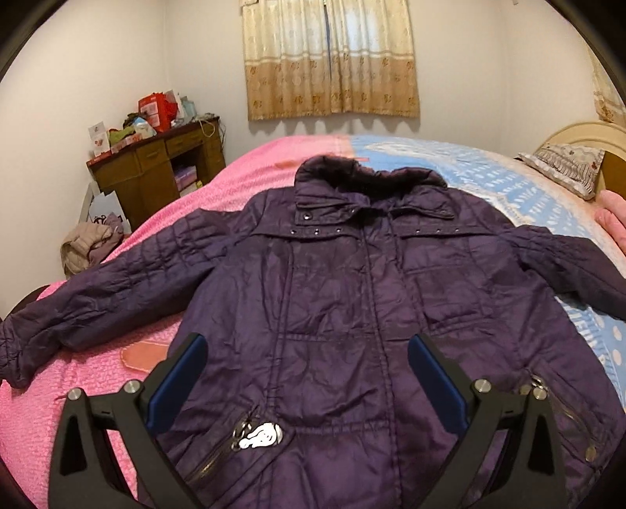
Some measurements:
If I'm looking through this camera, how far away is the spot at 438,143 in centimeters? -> Approx. 96.9 centimeters
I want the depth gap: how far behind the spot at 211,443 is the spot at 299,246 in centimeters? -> Approx. 16.6 centimeters
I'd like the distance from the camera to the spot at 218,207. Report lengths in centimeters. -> Approx. 41.0 centimeters
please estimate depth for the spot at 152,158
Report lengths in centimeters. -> Approx. 123.0 centimeters
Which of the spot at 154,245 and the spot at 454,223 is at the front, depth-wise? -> The spot at 154,245
